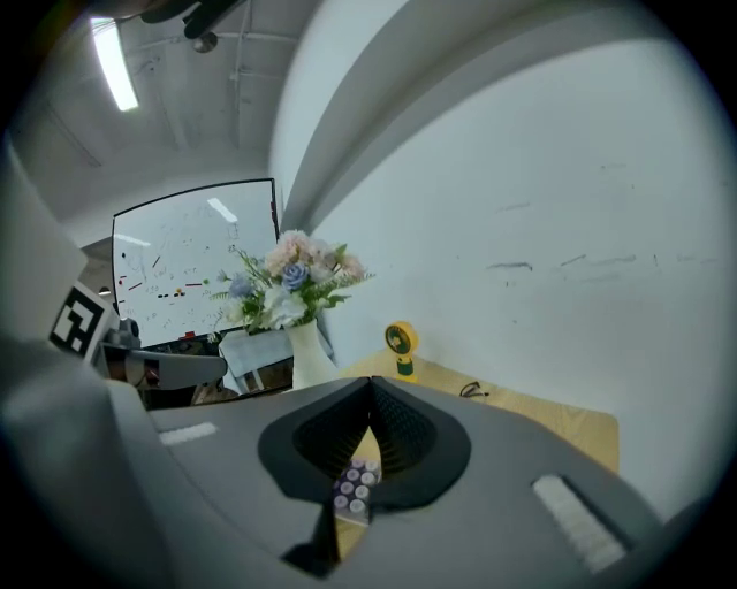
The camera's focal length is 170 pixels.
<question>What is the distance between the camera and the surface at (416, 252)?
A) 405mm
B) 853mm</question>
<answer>A</answer>
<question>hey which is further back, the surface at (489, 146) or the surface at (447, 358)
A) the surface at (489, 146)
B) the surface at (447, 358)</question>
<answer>B</answer>
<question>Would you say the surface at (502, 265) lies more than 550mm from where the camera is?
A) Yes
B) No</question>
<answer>B</answer>
